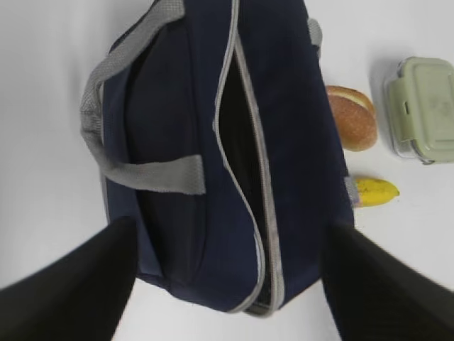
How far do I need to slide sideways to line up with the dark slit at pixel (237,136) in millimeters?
3 mm right

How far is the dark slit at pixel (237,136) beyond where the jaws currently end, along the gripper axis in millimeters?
61 mm

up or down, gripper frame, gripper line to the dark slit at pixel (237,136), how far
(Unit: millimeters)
23 mm up

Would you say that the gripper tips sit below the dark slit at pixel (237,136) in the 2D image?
yes

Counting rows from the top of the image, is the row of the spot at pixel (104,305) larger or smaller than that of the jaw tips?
larger

